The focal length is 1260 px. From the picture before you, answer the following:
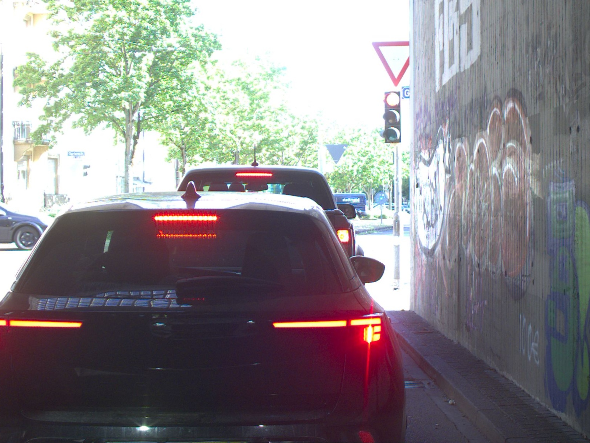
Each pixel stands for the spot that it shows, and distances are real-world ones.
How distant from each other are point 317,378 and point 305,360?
0.12m

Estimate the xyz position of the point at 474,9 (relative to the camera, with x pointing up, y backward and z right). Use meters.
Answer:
(1.99, -11.88, 1.69)

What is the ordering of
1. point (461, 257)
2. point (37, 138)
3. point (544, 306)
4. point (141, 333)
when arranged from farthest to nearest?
point (37, 138), point (461, 257), point (544, 306), point (141, 333)

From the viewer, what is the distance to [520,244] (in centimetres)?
962

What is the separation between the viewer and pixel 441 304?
14252 millimetres

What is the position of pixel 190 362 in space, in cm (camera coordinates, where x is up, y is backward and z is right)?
(-50, -454, -38)

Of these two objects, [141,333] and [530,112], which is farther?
[530,112]

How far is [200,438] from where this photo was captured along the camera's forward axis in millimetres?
4528

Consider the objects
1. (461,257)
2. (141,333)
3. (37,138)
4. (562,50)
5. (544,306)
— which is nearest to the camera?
(141,333)

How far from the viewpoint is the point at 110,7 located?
178ft

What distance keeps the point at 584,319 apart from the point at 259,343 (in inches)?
142

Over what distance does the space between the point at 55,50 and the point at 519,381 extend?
58739mm

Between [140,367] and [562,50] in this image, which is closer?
[140,367]

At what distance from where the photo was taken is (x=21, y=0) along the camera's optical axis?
61634mm

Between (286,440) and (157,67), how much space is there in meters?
50.8

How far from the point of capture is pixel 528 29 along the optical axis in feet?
30.9

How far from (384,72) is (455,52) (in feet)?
22.2

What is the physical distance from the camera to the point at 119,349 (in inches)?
187

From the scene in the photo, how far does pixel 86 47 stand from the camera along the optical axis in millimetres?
60328

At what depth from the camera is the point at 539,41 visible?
29.5ft

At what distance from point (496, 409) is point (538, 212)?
56.0 inches

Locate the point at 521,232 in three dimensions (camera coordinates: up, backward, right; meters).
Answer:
(-0.08, -9.68, 1.73)

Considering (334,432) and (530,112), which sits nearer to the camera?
(334,432)
